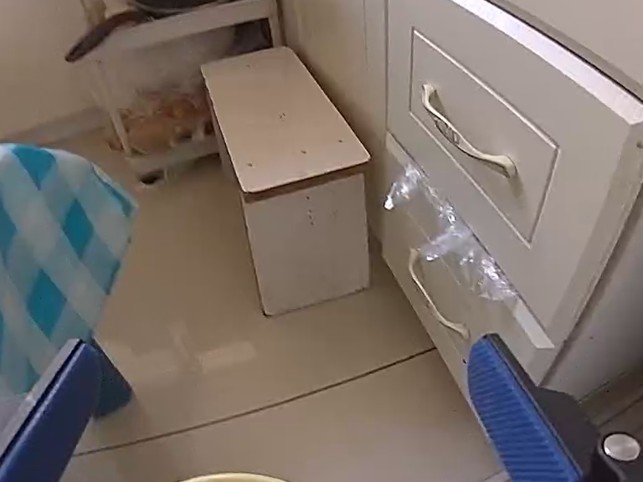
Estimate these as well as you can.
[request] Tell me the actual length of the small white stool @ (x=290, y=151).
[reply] 43.7 cm.
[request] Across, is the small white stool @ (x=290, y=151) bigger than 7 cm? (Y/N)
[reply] Y.
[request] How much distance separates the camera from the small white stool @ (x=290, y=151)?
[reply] 66.9 cm.
